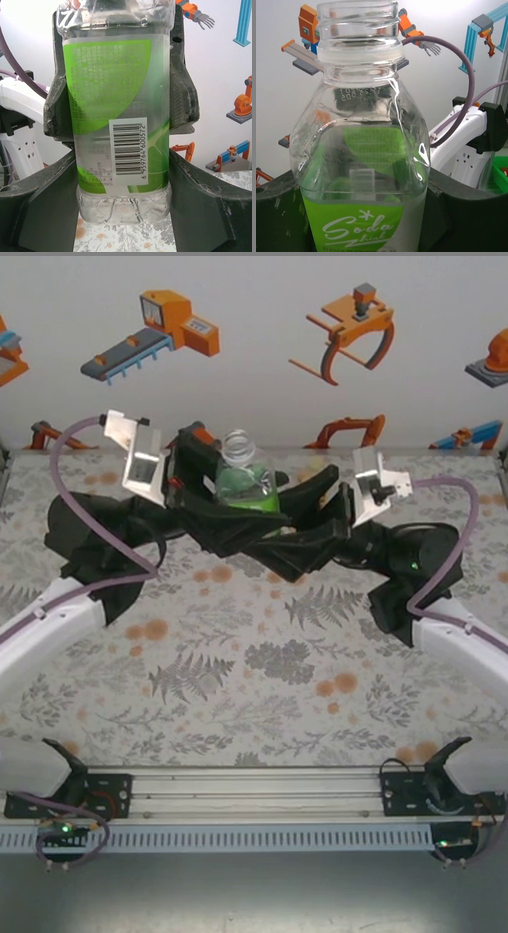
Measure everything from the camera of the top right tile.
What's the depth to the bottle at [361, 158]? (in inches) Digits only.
3.0
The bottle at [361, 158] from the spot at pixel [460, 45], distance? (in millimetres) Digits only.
734
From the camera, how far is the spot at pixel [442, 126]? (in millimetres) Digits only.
389
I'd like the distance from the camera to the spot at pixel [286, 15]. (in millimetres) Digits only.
620
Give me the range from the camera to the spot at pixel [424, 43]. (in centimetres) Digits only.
68.7
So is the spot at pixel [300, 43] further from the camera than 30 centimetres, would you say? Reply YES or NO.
YES
